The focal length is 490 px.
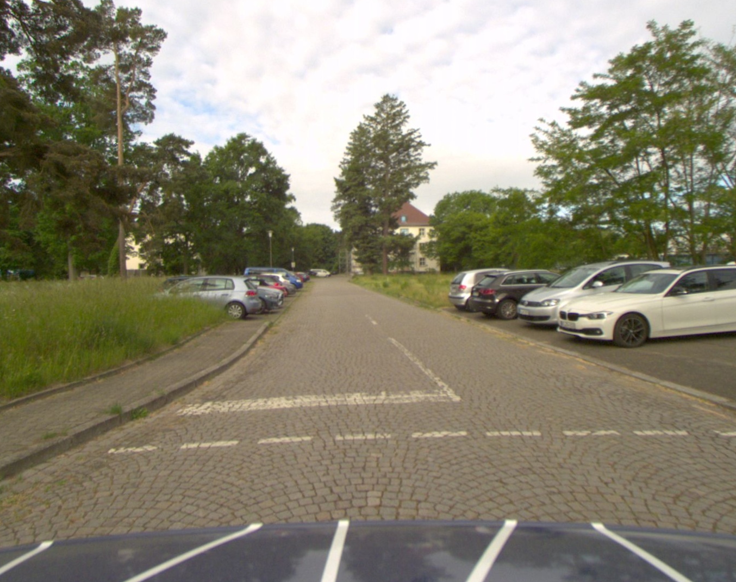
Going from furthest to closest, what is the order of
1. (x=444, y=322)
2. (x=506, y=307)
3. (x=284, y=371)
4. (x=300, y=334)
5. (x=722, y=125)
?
(x=722, y=125), (x=444, y=322), (x=506, y=307), (x=300, y=334), (x=284, y=371)

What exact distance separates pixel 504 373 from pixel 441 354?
1878 mm

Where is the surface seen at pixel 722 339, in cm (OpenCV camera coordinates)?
(666, 90, 977)

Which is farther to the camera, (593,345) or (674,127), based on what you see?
(674,127)

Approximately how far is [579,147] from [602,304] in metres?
11.9

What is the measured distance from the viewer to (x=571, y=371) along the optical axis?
8582mm

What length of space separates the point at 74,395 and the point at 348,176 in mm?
75234

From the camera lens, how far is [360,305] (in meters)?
22.2

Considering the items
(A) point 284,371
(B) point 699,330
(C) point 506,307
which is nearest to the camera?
(A) point 284,371

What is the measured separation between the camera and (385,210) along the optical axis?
7874 centimetres

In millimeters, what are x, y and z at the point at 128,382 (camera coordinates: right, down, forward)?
(-3685, 1386, 7398)

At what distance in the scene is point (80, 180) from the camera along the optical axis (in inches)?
645

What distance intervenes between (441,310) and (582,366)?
1090cm

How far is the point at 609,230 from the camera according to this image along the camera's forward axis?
779 inches

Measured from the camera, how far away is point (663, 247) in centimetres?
2008

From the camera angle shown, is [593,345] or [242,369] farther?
[593,345]

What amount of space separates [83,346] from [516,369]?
6.95 meters

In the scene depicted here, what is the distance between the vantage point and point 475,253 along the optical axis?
80.2 meters

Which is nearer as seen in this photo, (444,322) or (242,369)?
(242,369)

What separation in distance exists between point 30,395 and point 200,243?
74644mm

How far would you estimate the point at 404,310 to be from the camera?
19.8 m

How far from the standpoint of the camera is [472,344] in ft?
36.8

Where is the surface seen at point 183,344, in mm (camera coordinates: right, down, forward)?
(-3958, 1110, 10343)
